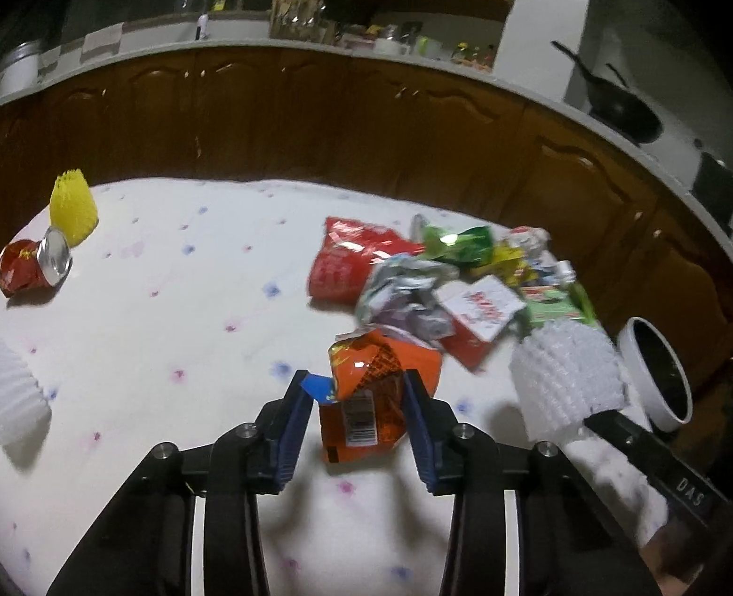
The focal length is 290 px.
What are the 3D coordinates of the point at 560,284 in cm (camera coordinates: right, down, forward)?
(21.5, -1.6, 27.0)

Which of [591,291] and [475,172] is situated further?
[475,172]

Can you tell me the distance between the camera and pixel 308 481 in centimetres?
12.9

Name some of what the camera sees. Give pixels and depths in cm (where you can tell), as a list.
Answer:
- crushed red can (35,268)
- green wrapper (458,244): 26.5 cm
- white bin (660,376)
- red bag (345,263): 20.2 cm
- orange snack wrapper (369,395): 12.1 cm
- yellow foam net (72,206)

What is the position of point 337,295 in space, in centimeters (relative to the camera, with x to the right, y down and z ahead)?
(-2.2, -0.2, 21.4)

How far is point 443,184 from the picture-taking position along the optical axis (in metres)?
0.938

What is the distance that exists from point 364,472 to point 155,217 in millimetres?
327

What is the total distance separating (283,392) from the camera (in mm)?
165

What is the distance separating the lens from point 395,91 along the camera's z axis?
0.931 m

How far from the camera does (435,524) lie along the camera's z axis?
122 mm

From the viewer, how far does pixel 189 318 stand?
184 mm

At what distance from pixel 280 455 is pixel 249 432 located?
12 mm

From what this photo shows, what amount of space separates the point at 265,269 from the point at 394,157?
39.98 inches

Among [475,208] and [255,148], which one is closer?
[475,208]

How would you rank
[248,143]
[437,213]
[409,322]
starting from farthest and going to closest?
[248,143] → [437,213] → [409,322]

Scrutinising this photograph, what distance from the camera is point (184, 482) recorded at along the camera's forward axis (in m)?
0.060

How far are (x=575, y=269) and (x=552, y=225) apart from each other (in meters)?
0.138

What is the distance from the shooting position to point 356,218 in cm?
33.1
